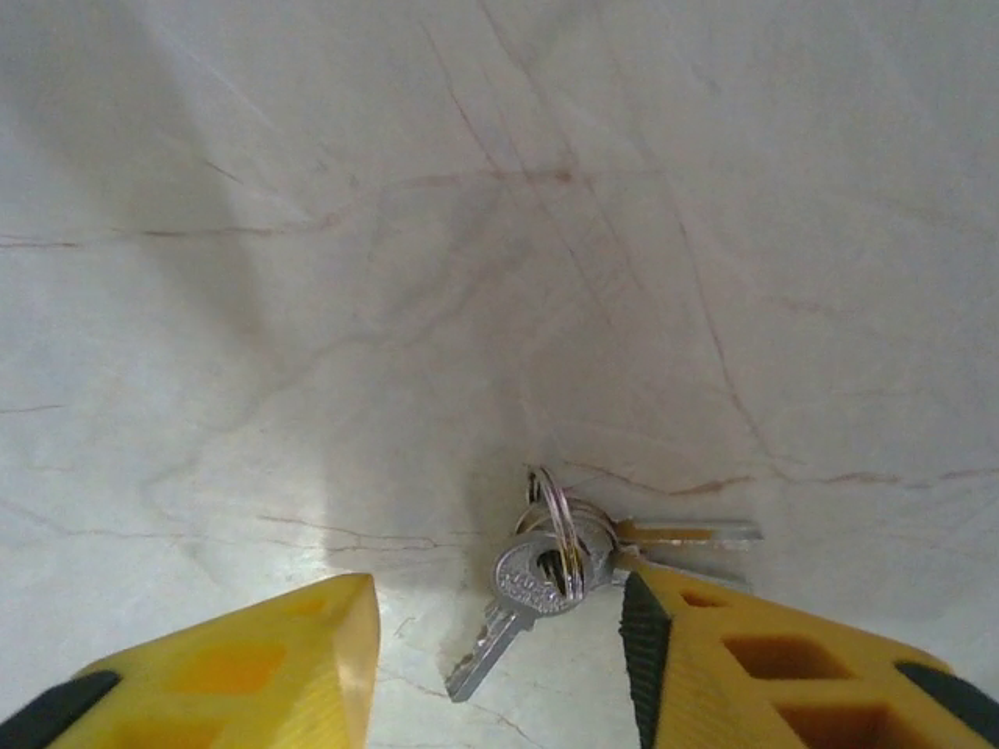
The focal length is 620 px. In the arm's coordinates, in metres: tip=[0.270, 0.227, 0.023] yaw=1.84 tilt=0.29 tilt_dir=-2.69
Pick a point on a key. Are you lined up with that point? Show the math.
Key: pixel (550, 565)
Going straight down, the gripper lands at: (505, 573)
Error right in the picture ≈ 0.007 m
Error up in the picture ≈ 0.002 m
Picture right, in the arm's axes = (cos(yaw), sin(yaw)) = (cos(1.84), sin(1.84)) = (-0.266, 0.964)
Picture up, in the arm's axes = (-sin(yaw), cos(yaw)) = (-0.964, -0.266)
Move = error right · picture right + error up · picture up = 0.007 · (-0.266, 0.964) + 0.002 · (-0.964, -0.266) = (-0.004, 0.006) m
New position = tip + move = (0.270, 0.227) + (-0.004, 0.006) = (0.266, 0.233) m
Length of the move = √((-0.004)² + 0.006²) = 0.007 m
Lined up (within 0.02 m)? 0.007 < 0.02, so yes
